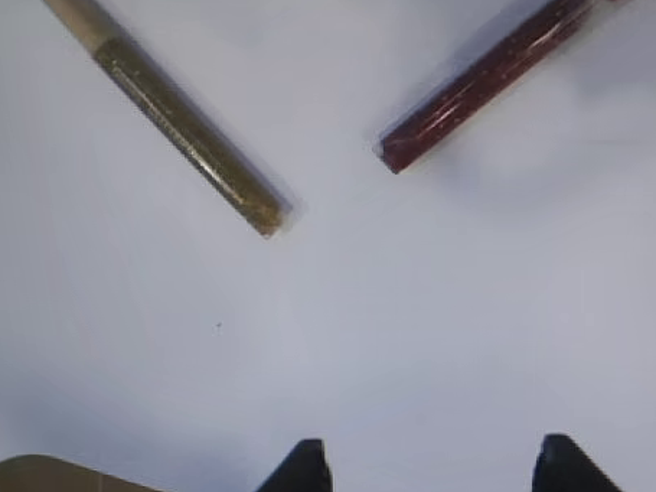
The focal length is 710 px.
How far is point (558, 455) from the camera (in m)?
0.11
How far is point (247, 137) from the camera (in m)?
0.30
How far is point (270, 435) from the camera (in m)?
0.34
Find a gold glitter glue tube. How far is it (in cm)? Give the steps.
Position in the image: (129, 65)
Edge pixels: (151, 118), (180, 91)
Apparent span = √((180 − 151)² + (118 − 91)²) = 40 px
True span ≈ 1.7 cm
Depth = focal length × true span ÷ apparent span = 710 × 1.7 ÷ 40 = 30.2 cm
